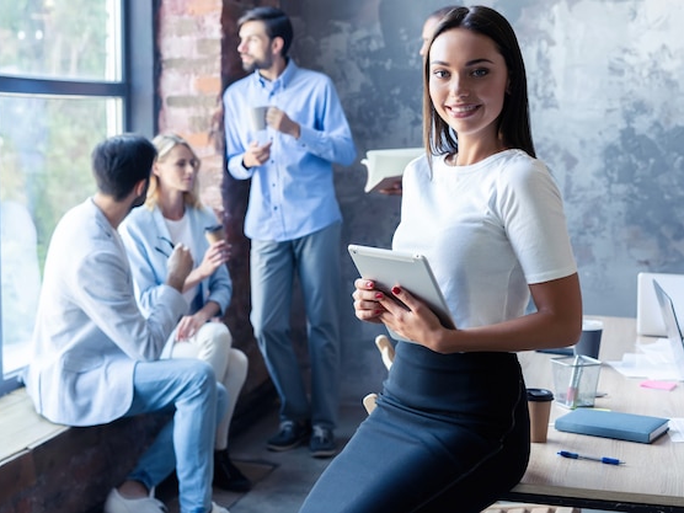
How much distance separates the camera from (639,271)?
16.1 ft

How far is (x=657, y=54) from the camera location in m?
4.75

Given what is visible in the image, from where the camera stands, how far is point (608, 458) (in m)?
2.02

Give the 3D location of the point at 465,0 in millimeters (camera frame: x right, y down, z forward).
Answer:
(591, -1223, 4941)

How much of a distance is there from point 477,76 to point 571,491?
2.66 ft

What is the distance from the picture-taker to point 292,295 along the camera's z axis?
16.0 ft

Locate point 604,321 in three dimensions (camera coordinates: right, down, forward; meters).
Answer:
(0.89, 0.22, 3.50)

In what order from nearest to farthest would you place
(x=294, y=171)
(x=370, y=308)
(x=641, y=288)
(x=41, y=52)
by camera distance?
1. (x=370, y=308)
2. (x=641, y=288)
3. (x=41, y=52)
4. (x=294, y=171)

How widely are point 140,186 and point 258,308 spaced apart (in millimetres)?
1183

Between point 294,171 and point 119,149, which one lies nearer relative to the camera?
point 119,149

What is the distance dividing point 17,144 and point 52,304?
682mm

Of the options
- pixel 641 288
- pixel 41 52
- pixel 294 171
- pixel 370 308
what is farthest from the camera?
pixel 294 171

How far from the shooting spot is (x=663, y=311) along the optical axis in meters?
2.92

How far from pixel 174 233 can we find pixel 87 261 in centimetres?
78

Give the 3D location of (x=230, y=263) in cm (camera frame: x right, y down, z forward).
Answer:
(-52, 3, 482)

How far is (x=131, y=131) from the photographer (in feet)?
15.2

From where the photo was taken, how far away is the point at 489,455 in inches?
74.7

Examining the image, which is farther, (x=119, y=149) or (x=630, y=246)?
(x=630, y=246)

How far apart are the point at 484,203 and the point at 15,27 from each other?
2.37 m

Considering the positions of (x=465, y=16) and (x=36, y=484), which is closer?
(x=465, y=16)

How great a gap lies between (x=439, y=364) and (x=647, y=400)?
79 cm

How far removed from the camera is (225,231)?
15.6 ft

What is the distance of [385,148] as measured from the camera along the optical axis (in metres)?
5.19
